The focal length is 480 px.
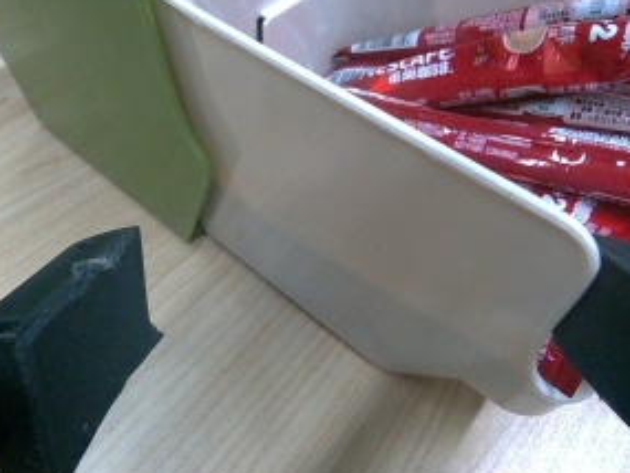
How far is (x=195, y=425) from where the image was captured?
0.17 m

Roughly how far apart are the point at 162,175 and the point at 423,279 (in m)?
0.11

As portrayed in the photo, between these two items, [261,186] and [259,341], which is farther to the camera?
[259,341]

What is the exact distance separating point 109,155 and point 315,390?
129 millimetres

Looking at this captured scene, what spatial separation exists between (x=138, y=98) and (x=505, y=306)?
119mm

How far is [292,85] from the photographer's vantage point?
0.10m

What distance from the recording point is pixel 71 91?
0.18m

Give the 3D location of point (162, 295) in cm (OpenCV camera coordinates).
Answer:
(-6.3, 2.4, 19.6)

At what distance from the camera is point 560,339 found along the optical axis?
0.295 feet

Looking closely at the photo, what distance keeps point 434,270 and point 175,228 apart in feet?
0.45

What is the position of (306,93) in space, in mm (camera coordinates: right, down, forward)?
(-2, -28, 95)

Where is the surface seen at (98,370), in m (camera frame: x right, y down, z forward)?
(-0.034, 0.021, 0.073)

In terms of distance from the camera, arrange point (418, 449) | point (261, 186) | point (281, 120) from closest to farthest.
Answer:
point (281, 120) → point (261, 186) → point (418, 449)

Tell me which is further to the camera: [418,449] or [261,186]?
[418,449]

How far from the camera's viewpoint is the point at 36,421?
6.0 centimetres

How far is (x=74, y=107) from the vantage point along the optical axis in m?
0.19

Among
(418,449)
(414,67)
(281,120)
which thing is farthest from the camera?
(414,67)

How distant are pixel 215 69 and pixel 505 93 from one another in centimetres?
10.3

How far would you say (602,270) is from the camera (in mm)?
78

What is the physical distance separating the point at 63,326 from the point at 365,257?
0.08 metres

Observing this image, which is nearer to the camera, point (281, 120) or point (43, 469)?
point (43, 469)

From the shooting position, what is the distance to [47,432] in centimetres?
6.2

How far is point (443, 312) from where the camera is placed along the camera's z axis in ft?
0.40
